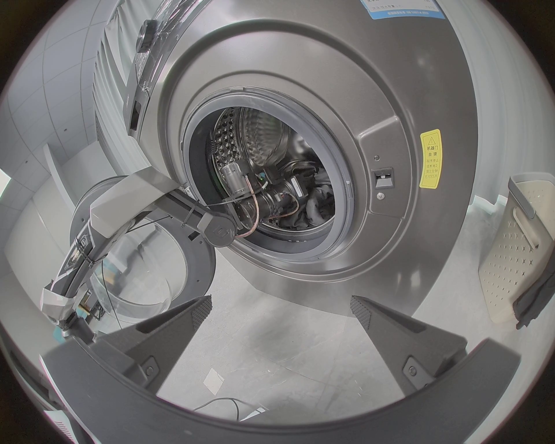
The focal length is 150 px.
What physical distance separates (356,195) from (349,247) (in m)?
0.09

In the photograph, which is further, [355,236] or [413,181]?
[355,236]

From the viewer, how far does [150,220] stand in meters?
0.29

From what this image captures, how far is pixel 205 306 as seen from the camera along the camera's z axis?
0.09m

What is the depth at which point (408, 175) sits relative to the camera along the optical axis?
110 mm

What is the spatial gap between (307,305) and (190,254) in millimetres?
422

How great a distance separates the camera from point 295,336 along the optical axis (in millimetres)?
433

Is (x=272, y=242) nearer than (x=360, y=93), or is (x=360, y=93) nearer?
(x=360, y=93)

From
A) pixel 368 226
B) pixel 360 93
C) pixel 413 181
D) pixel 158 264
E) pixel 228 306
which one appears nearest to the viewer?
pixel 360 93

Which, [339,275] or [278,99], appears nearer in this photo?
[278,99]

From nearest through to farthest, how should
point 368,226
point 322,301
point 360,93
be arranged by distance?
point 360,93, point 368,226, point 322,301

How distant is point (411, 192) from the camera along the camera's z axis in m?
0.12

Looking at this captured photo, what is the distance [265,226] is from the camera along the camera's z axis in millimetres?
402

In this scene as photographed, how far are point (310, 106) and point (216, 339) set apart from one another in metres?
0.80

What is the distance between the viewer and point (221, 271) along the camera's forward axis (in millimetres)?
885

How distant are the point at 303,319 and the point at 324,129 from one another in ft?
1.84

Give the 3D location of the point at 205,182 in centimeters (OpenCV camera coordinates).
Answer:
(-16.5, -8.9, 31.9)

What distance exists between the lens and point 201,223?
0.23 m

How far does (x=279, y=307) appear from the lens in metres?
0.55

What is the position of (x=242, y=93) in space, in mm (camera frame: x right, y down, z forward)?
(-37, -137, 129)

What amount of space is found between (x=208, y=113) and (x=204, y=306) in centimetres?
21.6

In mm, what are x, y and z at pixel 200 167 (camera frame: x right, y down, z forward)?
(-165, -114, 288)

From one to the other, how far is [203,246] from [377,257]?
0.39 meters
